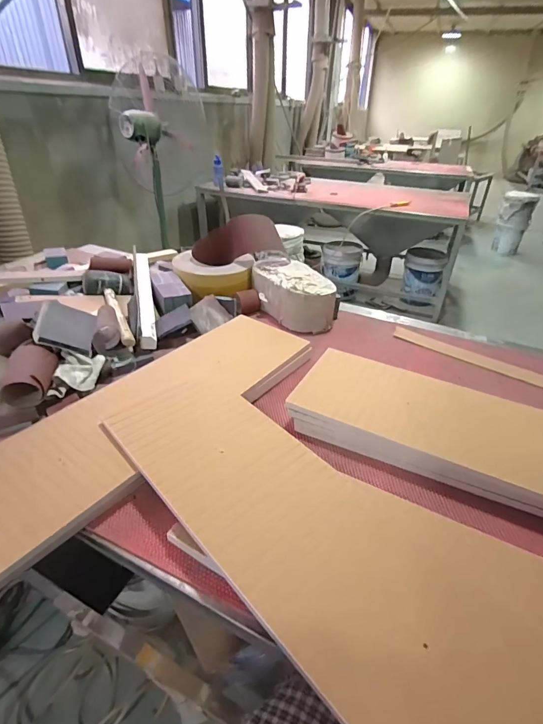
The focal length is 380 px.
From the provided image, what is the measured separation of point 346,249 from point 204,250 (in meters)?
1.629

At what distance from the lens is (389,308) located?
259.4 cm

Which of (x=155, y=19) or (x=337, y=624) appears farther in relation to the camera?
(x=155, y=19)

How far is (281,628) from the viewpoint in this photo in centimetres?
40.5

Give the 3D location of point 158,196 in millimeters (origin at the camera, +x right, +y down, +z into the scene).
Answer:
(-594, -871, 2035)

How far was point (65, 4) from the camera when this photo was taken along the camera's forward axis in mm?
1714

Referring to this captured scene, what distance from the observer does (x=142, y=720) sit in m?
0.896

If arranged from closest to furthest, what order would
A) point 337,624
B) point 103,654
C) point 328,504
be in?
1. point 337,624
2. point 328,504
3. point 103,654

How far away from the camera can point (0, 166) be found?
4.492ft

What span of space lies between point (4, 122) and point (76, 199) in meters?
0.419

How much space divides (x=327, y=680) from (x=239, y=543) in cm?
16.8

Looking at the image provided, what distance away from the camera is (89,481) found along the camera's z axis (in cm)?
58.1

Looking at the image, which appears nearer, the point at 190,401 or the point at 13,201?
the point at 190,401

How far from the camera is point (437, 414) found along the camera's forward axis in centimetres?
68.4

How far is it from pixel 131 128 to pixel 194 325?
1370 mm

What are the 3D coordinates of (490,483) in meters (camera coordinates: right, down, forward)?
(0.352, 0.196, 0.601)

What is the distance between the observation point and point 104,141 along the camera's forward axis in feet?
6.660

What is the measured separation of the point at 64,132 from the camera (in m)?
1.822

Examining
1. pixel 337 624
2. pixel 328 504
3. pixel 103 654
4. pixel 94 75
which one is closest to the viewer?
pixel 337 624

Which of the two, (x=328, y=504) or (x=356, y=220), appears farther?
(x=356, y=220)

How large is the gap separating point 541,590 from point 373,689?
24.8cm

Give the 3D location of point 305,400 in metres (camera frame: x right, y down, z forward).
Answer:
(0.065, 0.073, 0.709)

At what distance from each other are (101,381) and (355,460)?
22.13 inches
